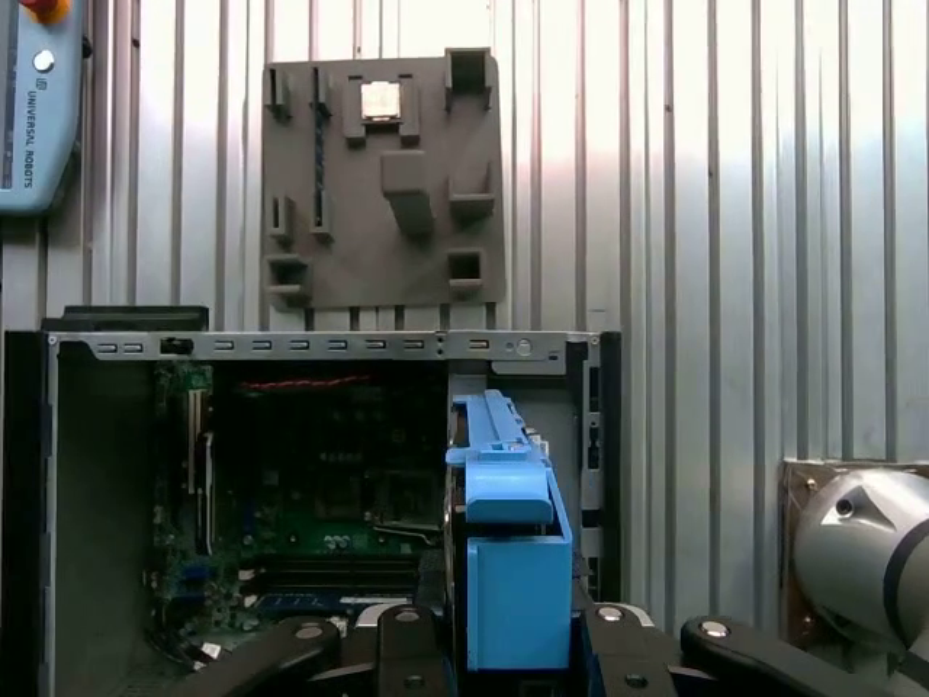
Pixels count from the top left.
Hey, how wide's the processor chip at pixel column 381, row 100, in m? 0.032m
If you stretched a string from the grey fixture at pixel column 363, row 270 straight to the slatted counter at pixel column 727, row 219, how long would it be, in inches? 12.9in
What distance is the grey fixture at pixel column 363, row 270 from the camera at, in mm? 502mm
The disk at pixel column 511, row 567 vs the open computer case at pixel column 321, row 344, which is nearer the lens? The disk
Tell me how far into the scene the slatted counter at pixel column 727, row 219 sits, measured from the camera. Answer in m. 0.513m
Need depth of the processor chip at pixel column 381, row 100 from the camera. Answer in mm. 491mm
